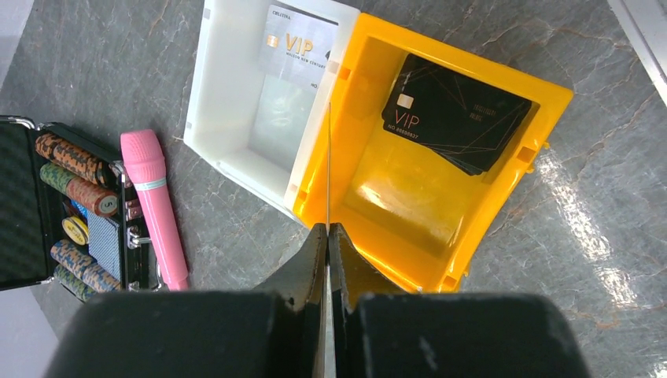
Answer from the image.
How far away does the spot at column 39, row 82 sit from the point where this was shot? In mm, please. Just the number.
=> 528
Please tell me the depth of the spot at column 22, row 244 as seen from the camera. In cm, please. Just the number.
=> 56.7
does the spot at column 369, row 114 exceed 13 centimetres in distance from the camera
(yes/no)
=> yes
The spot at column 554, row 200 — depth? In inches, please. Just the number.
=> 9.5
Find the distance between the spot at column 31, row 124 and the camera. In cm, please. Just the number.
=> 50.1
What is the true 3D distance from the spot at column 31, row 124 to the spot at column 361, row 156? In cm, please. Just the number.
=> 52.1
